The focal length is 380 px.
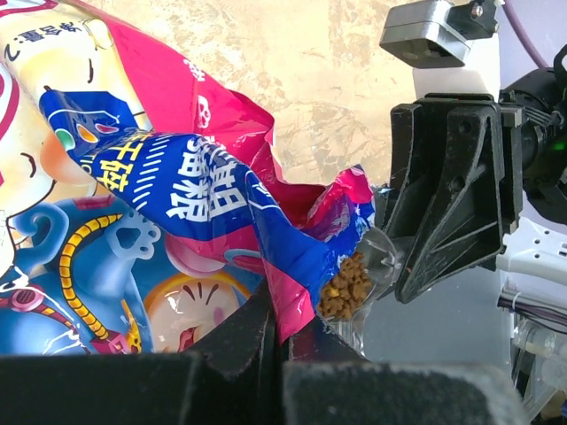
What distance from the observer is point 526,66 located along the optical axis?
0.656m

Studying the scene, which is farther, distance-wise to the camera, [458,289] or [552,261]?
[458,289]

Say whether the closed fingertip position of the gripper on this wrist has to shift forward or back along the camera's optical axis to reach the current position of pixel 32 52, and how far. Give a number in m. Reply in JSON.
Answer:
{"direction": "forward", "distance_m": 0.033}

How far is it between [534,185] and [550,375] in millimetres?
955

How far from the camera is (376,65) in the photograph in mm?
522

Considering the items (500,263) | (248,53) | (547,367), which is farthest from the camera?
(547,367)

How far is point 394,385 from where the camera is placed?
1.31 inches

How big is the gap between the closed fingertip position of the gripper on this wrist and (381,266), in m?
0.104

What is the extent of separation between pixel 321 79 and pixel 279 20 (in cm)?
8.4

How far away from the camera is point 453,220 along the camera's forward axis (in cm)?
23.0

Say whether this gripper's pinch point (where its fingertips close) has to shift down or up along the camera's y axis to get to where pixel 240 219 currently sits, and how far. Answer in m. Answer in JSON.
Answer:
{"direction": "up", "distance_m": 0.023}

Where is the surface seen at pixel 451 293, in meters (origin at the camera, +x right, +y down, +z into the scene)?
(0.315, 0.152, 0.691)

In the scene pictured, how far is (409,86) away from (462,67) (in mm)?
367

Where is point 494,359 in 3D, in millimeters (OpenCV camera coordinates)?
(480, 335, 827)

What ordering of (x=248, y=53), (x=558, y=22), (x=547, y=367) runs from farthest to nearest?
1. (x=547, y=367)
2. (x=558, y=22)
3. (x=248, y=53)

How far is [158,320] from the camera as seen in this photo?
16.1cm

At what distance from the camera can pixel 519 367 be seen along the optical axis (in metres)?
0.900

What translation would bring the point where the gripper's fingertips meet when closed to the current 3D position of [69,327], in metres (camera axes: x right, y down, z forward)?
(-0.090, 0.022, 0.014)

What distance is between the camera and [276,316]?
9.8cm

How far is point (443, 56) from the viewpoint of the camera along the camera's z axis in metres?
0.218

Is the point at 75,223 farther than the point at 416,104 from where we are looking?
No

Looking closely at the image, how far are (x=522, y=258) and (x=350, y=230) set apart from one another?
0.440 meters

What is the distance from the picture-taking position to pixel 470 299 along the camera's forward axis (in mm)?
734

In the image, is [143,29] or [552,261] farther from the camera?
[552,261]

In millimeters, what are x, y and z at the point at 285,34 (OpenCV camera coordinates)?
(3, -205, 438)

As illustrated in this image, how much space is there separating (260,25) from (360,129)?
0.188 m

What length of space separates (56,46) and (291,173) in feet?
1.001
